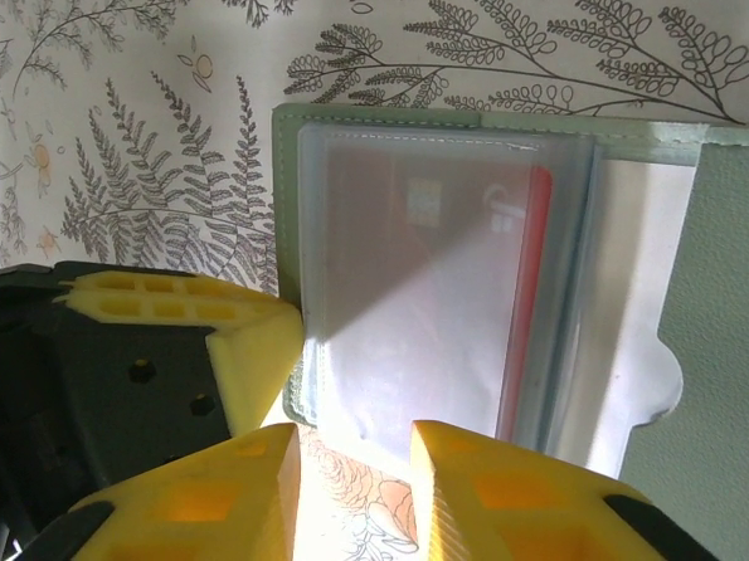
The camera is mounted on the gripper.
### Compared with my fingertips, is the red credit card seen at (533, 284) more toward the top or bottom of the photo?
The red credit card seen at (533, 284) is nearer the top of the photo than the fingertips.

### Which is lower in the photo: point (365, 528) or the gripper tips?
In the photo, point (365, 528) appears lower than the gripper tips.

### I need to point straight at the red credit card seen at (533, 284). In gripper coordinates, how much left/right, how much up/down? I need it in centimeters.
Aligning the claw with the red credit card seen at (533, 284) in the gripper frame takes 3.8 centimeters to the right and 2.2 centimeters up.

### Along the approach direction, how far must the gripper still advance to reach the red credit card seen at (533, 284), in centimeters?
The red credit card seen at (533, 284) is 2.3 centimeters ahead.

